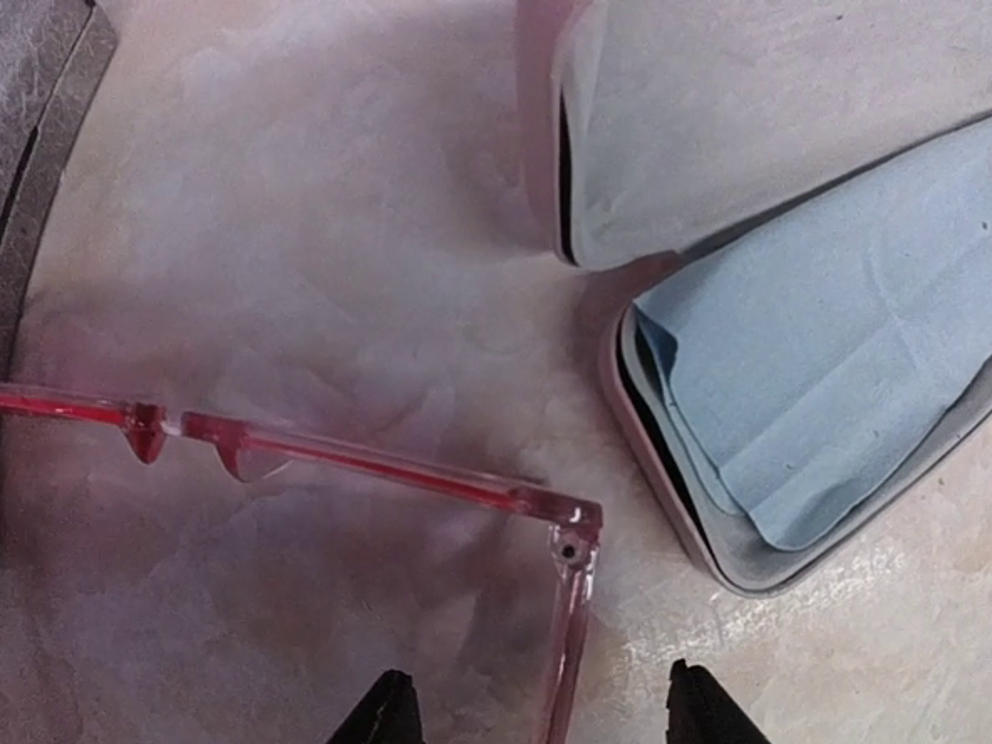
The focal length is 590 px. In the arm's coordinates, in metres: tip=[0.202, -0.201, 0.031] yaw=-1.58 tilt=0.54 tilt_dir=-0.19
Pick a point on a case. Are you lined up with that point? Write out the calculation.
Case: pixel (682, 121)
Going straight down, the gripper lands at: (531, 649)
Gap right in the image ≈ 0.026 m
Gap up in the image ≈ 0.099 m
Image right, in the arm's axes = (cos(yaw), sin(yaw)) = (cos(-1.58), sin(-1.58)) = (-0.009, -1.000)
Image up, in the arm's axes = (-sin(yaw), cos(yaw)) = (1.000, -0.009)
Move = gap right · image right + gap up · image up = 0.026 · (-0.009, -1.000) + 0.099 · (1.000, -0.009) = (0.099, -0.027) m
Target = tip + move = (0.202, -0.201) + (0.099, -0.027) = (0.301, -0.228) m
Length of the move = √(0.099² + (-0.027)²) = 0.103 m
Lined up (within 0.02 m)? 0.103 ≥ 0.02, so no
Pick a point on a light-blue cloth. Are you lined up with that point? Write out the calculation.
Light-blue cloth: pixel (821, 342)
Going straight down, the gripper lands at: (531, 649)
Gap right in the image ≈ 0.068 m
Gap up in the image ≈ 0.066 m
Image right, in the arm's axes = (cos(yaw), sin(yaw)) = (cos(-1.58), sin(-1.58)) = (-0.009, -1.000)
Image up, in the arm's axes = (-sin(yaw), cos(yaw)) = (1.000, -0.009)
Move = gap right · image right + gap up · image up = 0.068 · (-0.009, -1.000) + 0.066 · (1.000, -0.009) = (0.065, -0.069) m
Target = tip + move = (0.202, -0.201) + (0.065, -0.069) = (0.267, -0.270) m
Length of the move = √(0.065² + (-0.069)²) = 0.095 m
Lined up (within 0.02 m)? 0.095 ≥ 0.02, so no
